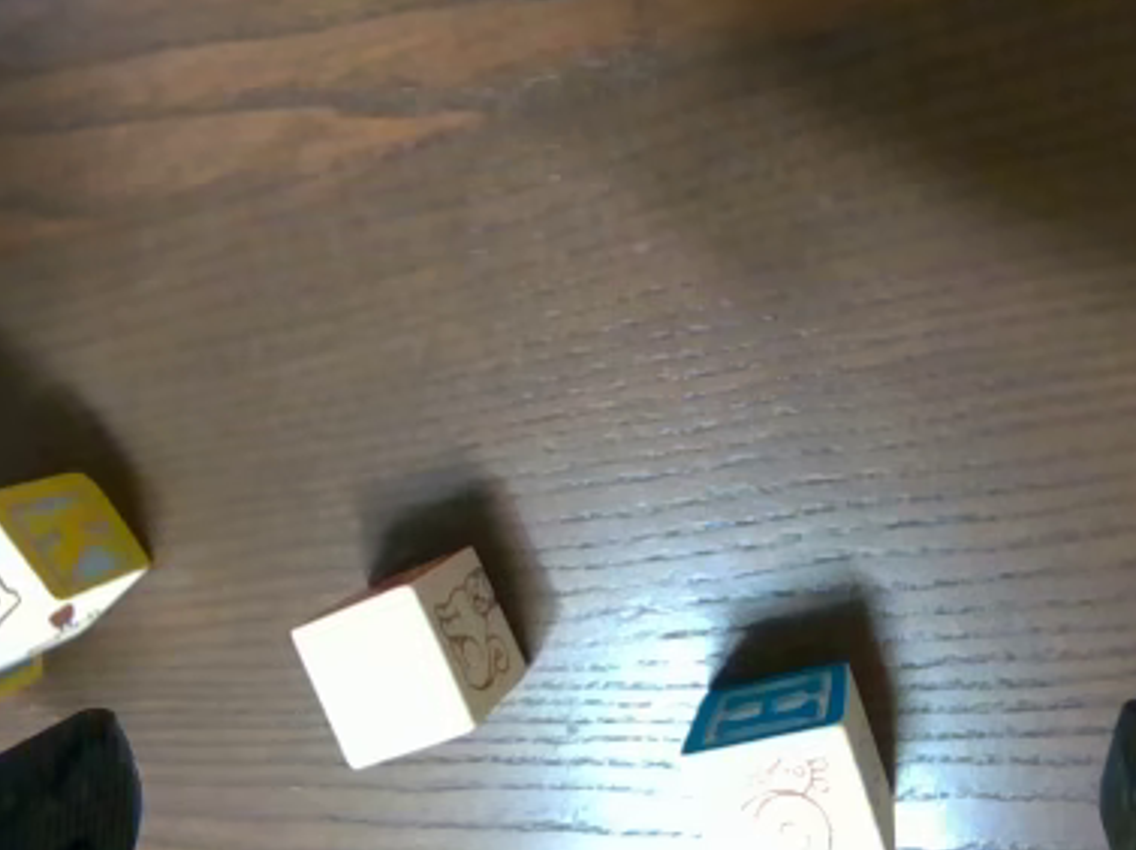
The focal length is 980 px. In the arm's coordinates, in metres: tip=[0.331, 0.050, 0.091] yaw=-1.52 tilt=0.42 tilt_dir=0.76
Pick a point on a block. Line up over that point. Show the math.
Block: at (411, 658)
Going straight down, the gripper lands at: (747, 552)
Gap right in the picture ≈ -0.059 m
Gap up in the picture ≈ -0.018 m
Picture right, in the arm's axes = (cos(yaw), sin(yaw)) = (cos(-1.52), sin(-1.52)) = (0.051, -0.999)
Picture up, in the arm's axes = (-sin(yaw), cos(yaw)) = (0.999, 0.051)
Move = gap right × picture right + gap up × picture up = -0.059 × (0.051, -0.999) + (-0.018) × (0.999, 0.051) = (-0.021, 0.058) m
Target = tip + move = (0.331, 0.050) + (-0.021, 0.058) = (0.310, 0.108) m
Length of the move = √((-0.021)² + 0.058²) = 0.062 m
Lined up to begin with (within 0.02 m)? 0.062 ≥ 0.02, so no
